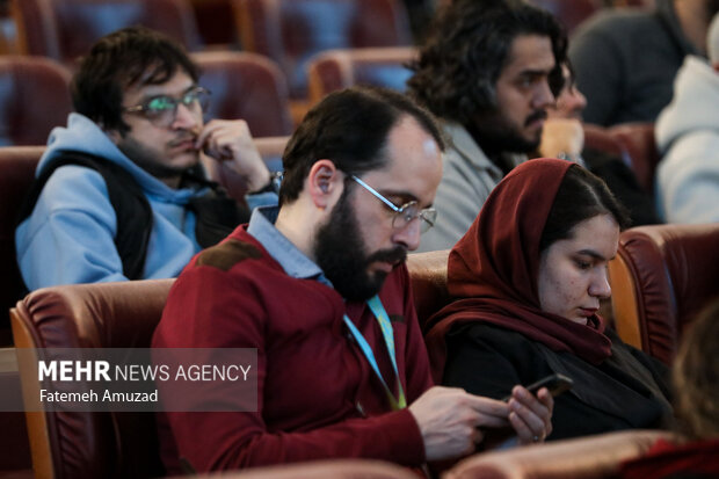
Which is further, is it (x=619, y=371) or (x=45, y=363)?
(x=619, y=371)

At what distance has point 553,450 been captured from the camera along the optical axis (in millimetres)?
2080

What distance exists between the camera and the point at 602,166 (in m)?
5.72

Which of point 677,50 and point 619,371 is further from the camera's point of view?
point 677,50

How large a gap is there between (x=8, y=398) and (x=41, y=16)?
3.79 m

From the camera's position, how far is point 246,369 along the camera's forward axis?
266 centimetres

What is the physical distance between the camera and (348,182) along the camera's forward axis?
2.96 meters

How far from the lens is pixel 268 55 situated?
7.95m

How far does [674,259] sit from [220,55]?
2627 millimetres

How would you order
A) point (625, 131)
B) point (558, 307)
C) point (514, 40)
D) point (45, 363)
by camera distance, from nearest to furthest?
point (45, 363), point (558, 307), point (514, 40), point (625, 131)

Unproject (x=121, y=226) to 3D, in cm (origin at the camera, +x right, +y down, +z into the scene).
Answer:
(-51, -3, 427)

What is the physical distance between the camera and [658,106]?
729 centimetres

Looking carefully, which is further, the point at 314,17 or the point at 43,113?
the point at 314,17

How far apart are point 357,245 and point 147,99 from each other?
1734 millimetres

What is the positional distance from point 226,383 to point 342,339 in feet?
1.35

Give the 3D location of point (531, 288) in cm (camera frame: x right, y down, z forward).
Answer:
(30, 8, 349)

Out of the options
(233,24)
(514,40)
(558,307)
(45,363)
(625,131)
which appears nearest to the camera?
(45,363)

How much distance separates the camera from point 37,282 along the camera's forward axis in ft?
13.4

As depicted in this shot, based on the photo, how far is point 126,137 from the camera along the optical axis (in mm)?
4613

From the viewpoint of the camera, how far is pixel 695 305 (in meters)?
4.23

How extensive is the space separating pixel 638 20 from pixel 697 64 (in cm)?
113

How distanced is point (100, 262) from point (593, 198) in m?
1.06

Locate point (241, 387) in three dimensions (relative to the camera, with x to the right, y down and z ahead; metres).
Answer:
(-0.15, 0.20, 2.64)
